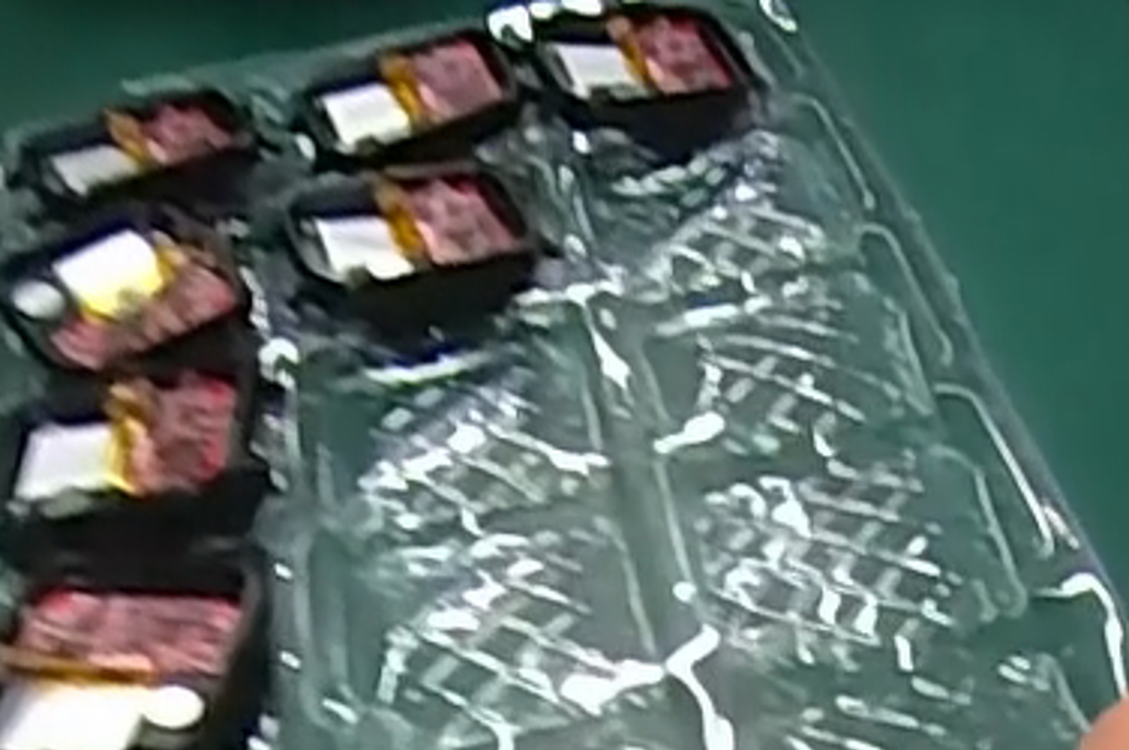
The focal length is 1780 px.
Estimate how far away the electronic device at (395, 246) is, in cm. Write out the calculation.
Endpoints: (296, 270), (531, 229)
Actual size: about 4.5 cm
Size in pixels = sqrt((531 - 296)^2 + (270 - 229)^2) = 239 px
Depth = focal length * actual size / size in pixels = 1780 * 4.5 / 239 = 33.5 cm
